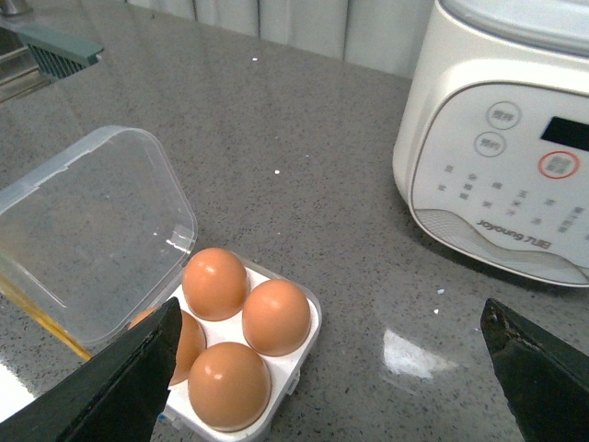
Between the spot at pixel [64, 157] and the spot at pixel [225, 163], the one that comes first in depth is the spot at pixel [64, 157].
The distance from the camera to the spot at pixel [248, 189] minus the distance to the spot at pixel [179, 401] comes out to 161 mm.
Measured point to point, the spot at pixel [212, 178] and the spot at pixel [398, 414] are 269 mm apart.
Going straight from the spot at pixel [64, 157] to the spot at pixel [179, 401] covers 140 mm.
The spot at pixel [284, 168] has a depth from the camera of 380 mm.
The camera is separated from the spot at pixel [398, 414] by 222 mm.
The distance from the camera to the spot at pixel [212, 178] is 375 mm.
The spot at pixel [248, 189] and the spot at pixel [225, 163] are 51 mm apart.
